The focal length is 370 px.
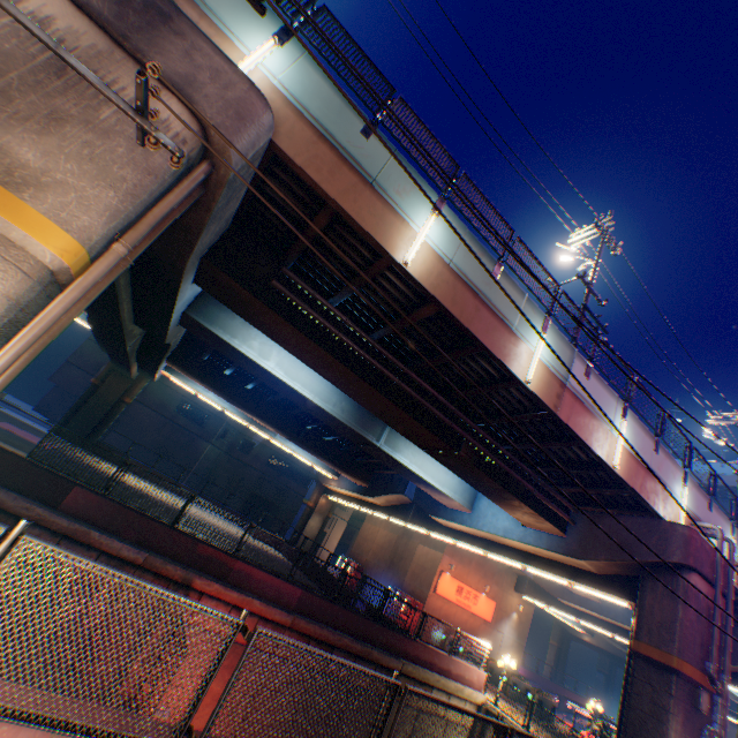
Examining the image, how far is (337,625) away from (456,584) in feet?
54.4

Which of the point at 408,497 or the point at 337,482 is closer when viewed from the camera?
the point at 408,497

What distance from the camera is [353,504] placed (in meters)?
33.6

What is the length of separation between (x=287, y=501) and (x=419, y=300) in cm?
4377

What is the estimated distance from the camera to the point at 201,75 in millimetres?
6086

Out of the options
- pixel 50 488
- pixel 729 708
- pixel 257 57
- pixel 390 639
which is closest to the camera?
pixel 257 57

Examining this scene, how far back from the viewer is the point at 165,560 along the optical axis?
12422mm

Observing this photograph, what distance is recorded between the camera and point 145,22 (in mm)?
5746

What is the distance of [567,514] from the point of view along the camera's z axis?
16.4 metres

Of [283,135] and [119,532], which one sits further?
[119,532]

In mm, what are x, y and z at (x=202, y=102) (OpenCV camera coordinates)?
(-2725, -4366, 6035)

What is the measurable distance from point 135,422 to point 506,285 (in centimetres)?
4243

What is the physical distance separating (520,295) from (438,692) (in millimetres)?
18575

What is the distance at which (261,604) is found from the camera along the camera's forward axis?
13766 mm

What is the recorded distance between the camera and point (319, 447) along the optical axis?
93.2 feet

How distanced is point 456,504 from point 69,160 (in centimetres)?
2118

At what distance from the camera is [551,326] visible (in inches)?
460

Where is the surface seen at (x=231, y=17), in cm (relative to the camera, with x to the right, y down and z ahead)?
(-276, -704, 739)

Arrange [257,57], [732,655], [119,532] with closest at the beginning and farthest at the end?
1. [257,57]
2. [119,532]
3. [732,655]

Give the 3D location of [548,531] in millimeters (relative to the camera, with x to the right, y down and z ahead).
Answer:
(8177, 7389, 16828)

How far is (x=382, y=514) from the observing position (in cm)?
2953

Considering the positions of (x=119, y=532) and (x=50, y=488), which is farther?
(x=119, y=532)

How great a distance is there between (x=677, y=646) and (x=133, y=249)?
18481 mm
